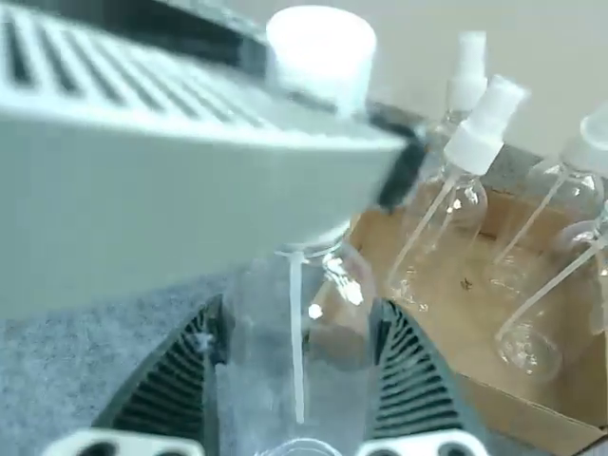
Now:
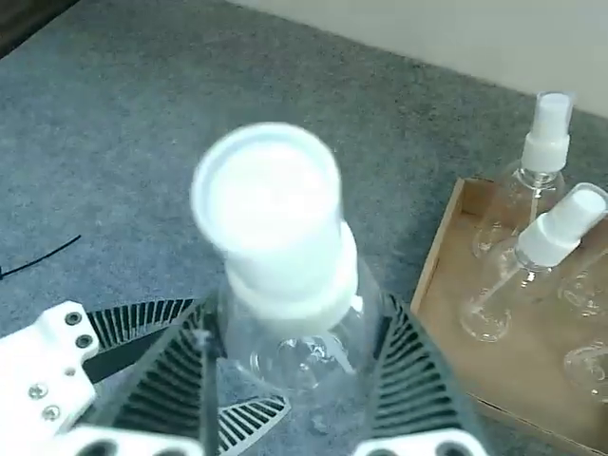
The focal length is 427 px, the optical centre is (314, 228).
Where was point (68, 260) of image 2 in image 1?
out of view
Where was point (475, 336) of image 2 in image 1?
hidden
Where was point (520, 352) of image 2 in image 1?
[446, 327]
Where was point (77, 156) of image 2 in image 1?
out of view
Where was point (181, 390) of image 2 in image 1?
on the gripper
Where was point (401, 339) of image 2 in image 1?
on the gripper
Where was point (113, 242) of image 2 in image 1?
out of view
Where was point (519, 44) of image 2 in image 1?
[438, 80]
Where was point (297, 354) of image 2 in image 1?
moved
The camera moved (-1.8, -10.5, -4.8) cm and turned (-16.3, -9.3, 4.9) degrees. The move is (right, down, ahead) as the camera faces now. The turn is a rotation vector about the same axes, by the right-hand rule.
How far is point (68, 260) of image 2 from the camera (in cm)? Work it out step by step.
Match in image 1: out of view, so can't triangulate
Depth by eye ≈ 36.0 cm
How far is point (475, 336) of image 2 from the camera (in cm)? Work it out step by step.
Match in image 1: hidden, so can't triangulate
Depth by eye ≈ 29.6 cm
